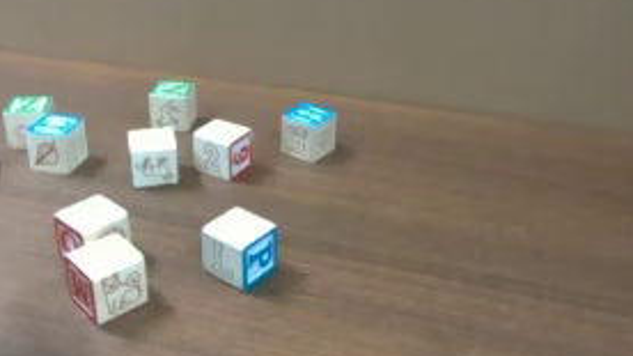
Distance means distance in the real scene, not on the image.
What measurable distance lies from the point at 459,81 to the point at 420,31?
5.4 centimetres

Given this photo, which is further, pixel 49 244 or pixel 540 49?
pixel 540 49

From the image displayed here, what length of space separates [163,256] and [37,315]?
77mm

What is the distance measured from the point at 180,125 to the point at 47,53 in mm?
225

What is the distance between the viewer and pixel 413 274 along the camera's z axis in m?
0.425

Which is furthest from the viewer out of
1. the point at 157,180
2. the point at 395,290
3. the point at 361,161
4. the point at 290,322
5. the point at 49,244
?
the point at 361,161

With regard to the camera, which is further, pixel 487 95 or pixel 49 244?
pixel 487 95

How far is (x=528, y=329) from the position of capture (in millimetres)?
388

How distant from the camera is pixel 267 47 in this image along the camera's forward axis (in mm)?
650

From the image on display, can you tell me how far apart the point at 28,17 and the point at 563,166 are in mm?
501

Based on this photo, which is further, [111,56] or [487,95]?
[111,56]

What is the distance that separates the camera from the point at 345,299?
40.5 centimetres

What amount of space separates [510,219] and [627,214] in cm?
7.9

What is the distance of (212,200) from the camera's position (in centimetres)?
48.8

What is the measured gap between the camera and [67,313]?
388 mm

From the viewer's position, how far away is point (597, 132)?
59.6cm

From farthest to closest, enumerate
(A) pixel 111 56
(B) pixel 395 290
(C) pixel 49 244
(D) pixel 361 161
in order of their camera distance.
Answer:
(A) pixel 111 56 → (D) pixel 361 161 → (C) pixel 49 244 → (B) pixel 395 290

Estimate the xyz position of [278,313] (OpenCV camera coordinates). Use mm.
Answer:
(-19, 70, 394)

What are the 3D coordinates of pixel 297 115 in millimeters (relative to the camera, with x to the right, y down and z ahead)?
(-14, -45, 533)

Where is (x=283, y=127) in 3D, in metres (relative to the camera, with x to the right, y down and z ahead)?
(-0.024, -0.038, 0.545)

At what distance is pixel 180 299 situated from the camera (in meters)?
0.401

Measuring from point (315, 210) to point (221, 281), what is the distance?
0.090 metres

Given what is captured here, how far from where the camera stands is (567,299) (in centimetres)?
41.1
